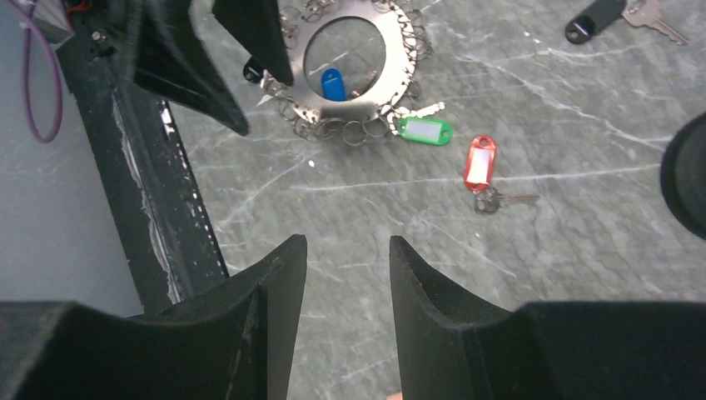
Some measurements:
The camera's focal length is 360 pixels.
**Question:** What's the lateral misalignment of the black-tagged key seen at <592, 22> relative to the jaws? In m, please. No need to be exact.
**Answer:** right by 0.20 metres

**Question:** How far is the red-tagged key seen at <481, 152> laterally from where the fingertips are? In m, please. No need to be exact.
**Answer:** right by 0.11 metres

**Question:** distance left right from fingers to the blue-tagged key seen at <331, 81>? In m, please. No need to be exact.
**Answer:** left by 0.02 metres

**Question:** How far apart sideways are the gripper tips and the small key seen at <491, 199>, and in what direction? In m, please. No need to be exact.
**Answer:** right by 0.12 metres

**Question:** I need the approach-axis distance from the fingertips to the small key seen at <491, 199>. In m, please. No need to be exact.
**Answer:** about 0.12 metres

**Question:** How far ahead of the fingertips is the red-tagged key seen at <481, 152>, measured along the gripper's pointing direction? In m, please. No need to be exact.
**Answer:** about 0.15 metres

**Question:** the depth at the black-tagged key seen at <592, 22>? In m, please. No need to be exact.
**Answer:** about 0.30 metres

